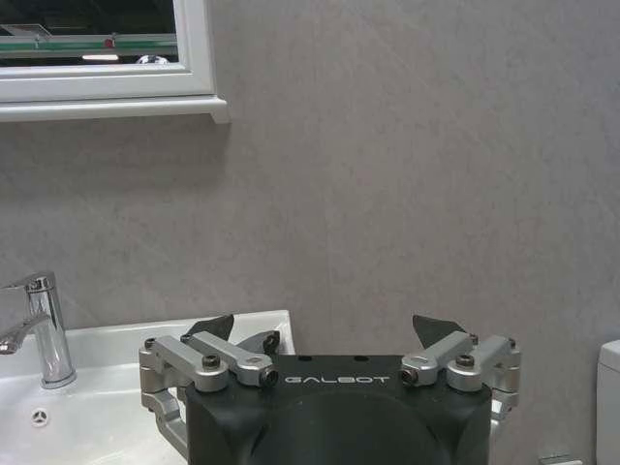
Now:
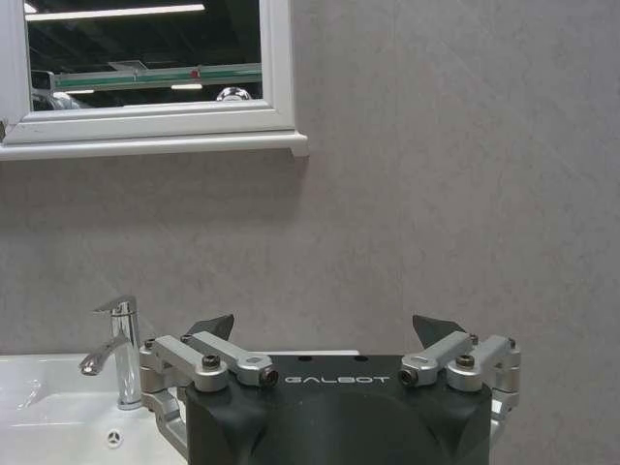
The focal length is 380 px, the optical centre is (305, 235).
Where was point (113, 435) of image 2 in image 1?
[39, 414]
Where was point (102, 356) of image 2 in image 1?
[19, 333]
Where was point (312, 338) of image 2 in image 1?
[243, 302]
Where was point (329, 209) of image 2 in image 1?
[254, 175]
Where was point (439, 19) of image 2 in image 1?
out of view
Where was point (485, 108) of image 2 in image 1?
[396, 76]
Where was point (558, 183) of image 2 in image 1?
[460, 147]
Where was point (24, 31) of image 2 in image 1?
out of view
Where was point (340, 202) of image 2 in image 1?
[264, 169]
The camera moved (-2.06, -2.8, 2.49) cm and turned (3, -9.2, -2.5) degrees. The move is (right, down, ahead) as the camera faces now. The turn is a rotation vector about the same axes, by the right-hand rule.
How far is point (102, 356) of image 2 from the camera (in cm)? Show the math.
In image 1: (19, 333)
Lens distortion: small
Without the rotation = (19, 333) rotated by (-3, 9.2, 2.5) degrees = (98, 333)
Parallax in y = 333 - 356 = -23 px
Pixels from centre = 333 - 235 = 98 px
Depth = (focal length * move down - pixels from centre * move ahead) / parallax = (380 * (-2.8) - 98 * 2.49) / (-23) = (-1064 - 244.02) / (-23) = -1308.02 / (-23) = 56.9 cm
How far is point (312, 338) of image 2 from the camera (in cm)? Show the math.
In image 1: (243, 302)
Lens distortion: small
Without the rotation = (243, 302) rotated by (-3, 9.2, 2.5) degrees = (301, 320)
Parallax in y = 320 - 338 = -18 px
Pixels from centre = 320 - 235 = 85 px
Depth = (focal length * move down - pixels from centre * move ahead) / parallax = (380 * (-2.8) - 85 * 2.49) / (-18) = (-1064 - 211.65) / (-18) = -1275.65 / (-18) = 70.9 cm
